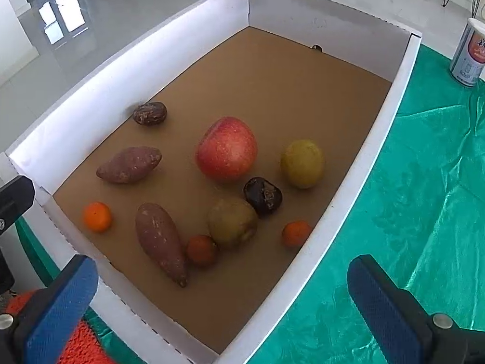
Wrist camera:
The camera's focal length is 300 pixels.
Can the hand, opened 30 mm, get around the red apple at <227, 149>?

no

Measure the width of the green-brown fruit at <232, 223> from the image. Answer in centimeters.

The true width of the green-brown fruit at <232, 223> is 5 cm.

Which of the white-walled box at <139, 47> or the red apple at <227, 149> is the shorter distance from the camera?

From the camera's viewpoint, the closer of the white-walled box at <139, 47> and the red apple at <227, 149> is the red apple.

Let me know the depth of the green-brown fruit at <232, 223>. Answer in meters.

From where the picture was taken, the green-brown fruit at <232, 223> is about 0.26 m away.

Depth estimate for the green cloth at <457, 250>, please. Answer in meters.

The distance between the lens and the green cloth at <457, 250> is 0.25 m.

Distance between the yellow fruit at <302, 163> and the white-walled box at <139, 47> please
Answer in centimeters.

The Euclidean distance from the yellow fruit at <302, 163> to the white-walled box at <139, 47> measures 23 cm.

